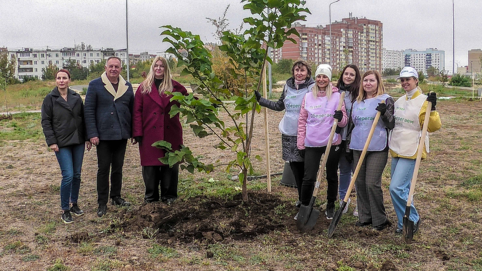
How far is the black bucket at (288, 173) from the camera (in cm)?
576.2
